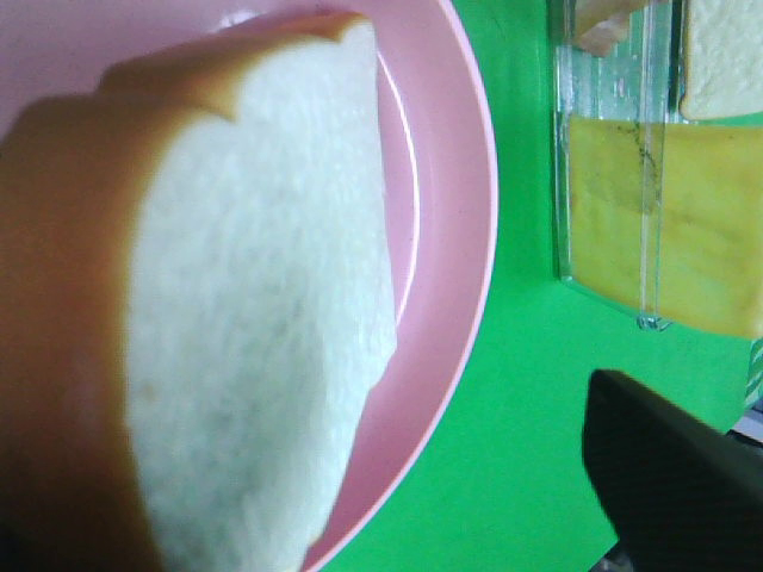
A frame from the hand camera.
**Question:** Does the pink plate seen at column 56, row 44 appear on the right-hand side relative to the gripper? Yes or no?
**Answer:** No.

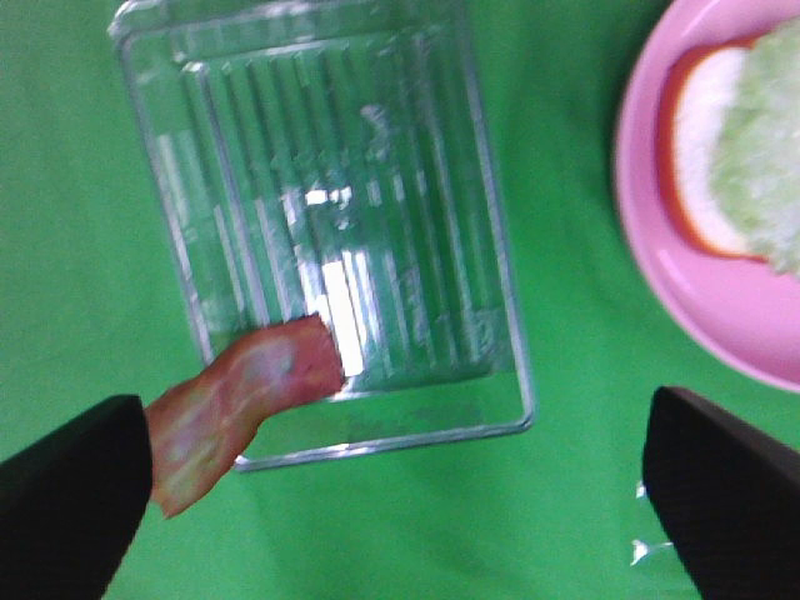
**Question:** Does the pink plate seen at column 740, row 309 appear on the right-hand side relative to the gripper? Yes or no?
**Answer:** Yes.

